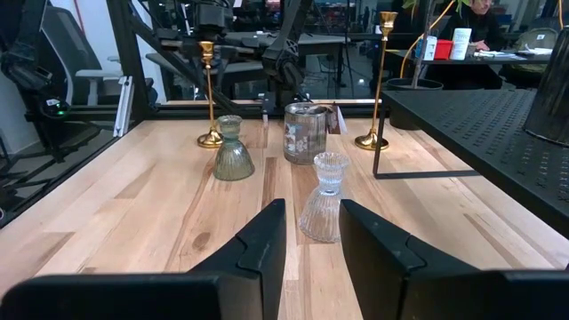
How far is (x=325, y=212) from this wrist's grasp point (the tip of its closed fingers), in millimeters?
235

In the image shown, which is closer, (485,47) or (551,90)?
(551,90)

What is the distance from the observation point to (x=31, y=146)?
2.56 meters

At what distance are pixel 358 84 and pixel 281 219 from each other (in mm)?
3641

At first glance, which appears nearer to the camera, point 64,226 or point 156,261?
point 156,261

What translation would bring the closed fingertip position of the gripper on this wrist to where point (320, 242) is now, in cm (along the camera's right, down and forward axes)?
(2.6, 7.6, 22.6)

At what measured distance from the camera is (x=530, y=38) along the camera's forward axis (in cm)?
246.9

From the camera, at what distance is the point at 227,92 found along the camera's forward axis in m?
1.06

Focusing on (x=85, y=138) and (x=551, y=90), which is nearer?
(x=551, y=90)

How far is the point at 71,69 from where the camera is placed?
1.74m

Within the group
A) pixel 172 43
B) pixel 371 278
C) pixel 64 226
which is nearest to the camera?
pixel 371 278

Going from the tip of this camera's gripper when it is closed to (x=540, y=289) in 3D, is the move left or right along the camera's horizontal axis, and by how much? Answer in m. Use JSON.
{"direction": "right", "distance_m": 0.020}

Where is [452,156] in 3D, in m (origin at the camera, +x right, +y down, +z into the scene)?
(0.308, -0.007, 0.538)

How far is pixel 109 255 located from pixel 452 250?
38.3 centimetres

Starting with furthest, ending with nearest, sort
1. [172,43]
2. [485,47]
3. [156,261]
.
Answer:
[485,47]
[172,43]
[156,261]

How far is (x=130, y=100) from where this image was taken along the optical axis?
0.67 metres

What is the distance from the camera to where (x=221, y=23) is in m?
0.50

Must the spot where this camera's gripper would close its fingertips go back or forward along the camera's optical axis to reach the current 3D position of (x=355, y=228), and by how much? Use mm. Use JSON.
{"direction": "back", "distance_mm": 23}

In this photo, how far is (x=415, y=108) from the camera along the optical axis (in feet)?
1.11

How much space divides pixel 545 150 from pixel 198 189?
1.330 feet

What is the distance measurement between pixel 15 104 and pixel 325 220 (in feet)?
10.40

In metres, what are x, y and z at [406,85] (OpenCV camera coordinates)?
(0.272, -0.174, 0.665)

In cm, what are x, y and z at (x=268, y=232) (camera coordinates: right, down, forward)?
(-0.6, 1.9, 7.6)

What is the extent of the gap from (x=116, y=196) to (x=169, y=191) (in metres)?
0.08

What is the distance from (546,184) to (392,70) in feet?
8.55

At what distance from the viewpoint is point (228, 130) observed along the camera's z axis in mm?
449

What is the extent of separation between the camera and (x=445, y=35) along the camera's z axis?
2213mm
